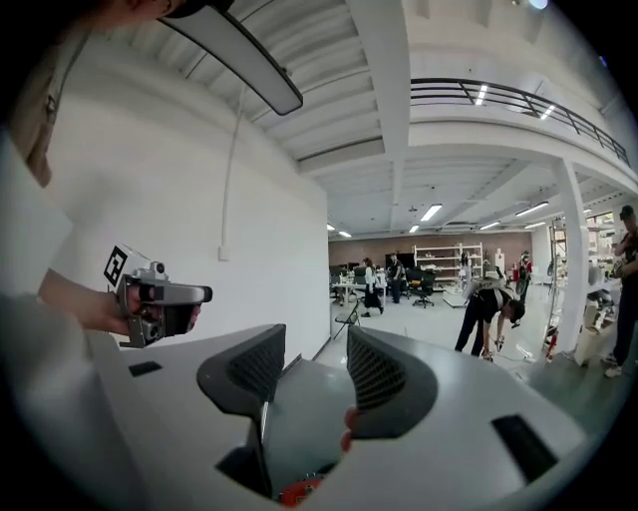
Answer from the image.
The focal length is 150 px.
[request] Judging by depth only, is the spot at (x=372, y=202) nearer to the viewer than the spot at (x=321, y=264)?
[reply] No.
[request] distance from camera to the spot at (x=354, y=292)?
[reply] 16.9 ft.
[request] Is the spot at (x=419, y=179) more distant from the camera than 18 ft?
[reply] No.
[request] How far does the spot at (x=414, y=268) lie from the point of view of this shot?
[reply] 17.2 ft.
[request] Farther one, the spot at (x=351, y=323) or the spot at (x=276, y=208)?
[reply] The spot at (x=351, y=323).
